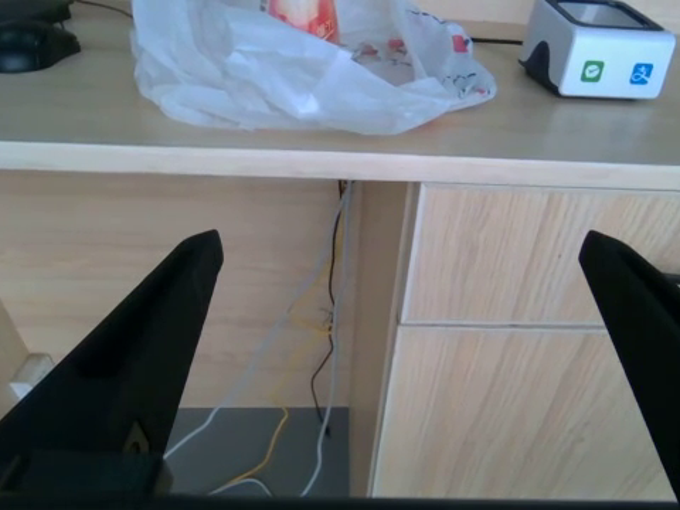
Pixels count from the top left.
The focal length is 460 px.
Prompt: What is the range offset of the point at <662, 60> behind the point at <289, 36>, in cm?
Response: 14.4

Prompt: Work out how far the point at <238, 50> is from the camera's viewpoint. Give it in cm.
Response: 24.8

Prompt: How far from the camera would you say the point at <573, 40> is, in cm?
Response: 39.0

